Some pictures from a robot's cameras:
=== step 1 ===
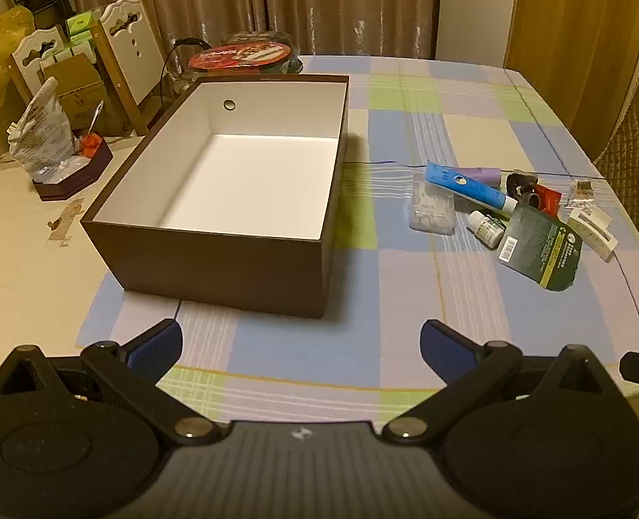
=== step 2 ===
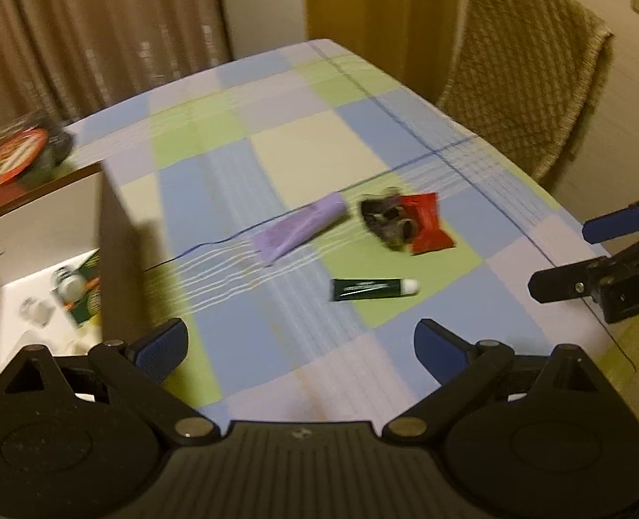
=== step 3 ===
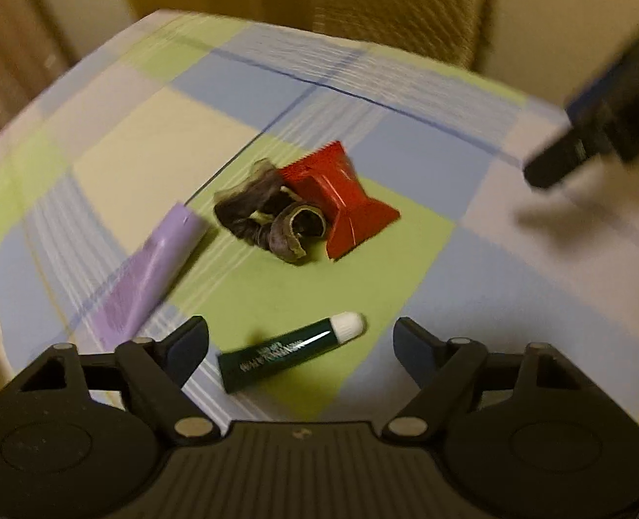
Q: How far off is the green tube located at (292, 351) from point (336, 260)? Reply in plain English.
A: From point (336, 260) to the green tube located at (292, 351) it is 63 mm.
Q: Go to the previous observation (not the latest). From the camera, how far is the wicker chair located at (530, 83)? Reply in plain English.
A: The distance from the camera to the wicker chair located at (530, 83) is 706 mm.
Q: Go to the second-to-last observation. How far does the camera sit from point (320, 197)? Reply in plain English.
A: In camera coordinates, point (320, 197) has a depth of 432 mm.
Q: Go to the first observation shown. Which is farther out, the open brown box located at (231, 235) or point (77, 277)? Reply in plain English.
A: Of the open brown box located at (231, 235) and point (77, 277), the one sitting further away is point (77, 277).
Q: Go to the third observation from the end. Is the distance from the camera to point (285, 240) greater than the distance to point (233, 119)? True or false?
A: false
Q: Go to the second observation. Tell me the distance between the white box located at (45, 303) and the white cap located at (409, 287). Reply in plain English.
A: In the real scene, the white box located at (45, 303) and the white cap located at (409, 287) are separated by 401 mm, point to point.
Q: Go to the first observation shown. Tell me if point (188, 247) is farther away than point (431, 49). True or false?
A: false
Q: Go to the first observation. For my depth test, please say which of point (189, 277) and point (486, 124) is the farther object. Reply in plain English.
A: Seen from the camera, of point (189, 277) and point (486, 124) the further one is point (486, 124).
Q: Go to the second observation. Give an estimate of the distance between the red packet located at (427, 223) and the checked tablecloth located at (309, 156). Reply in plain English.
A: The vector from the red packet located at (427, 223) to the checked tablecloth located at (309, 156) has a length of 195 mm.
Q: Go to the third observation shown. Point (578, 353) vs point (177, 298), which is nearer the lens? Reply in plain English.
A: Comparing point (578, 353) and point (177, 298), the smaller distance from the camera belongs to point (578, 353).
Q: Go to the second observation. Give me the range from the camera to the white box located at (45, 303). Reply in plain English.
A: The white box located at (45, 303) has a depth from the camera of 334 mm.
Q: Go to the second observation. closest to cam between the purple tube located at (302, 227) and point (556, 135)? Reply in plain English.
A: The purple tube located at (302, 227) and point (556, 135) differ in depth, and the closer of them is the purple tube located at (302, 227).
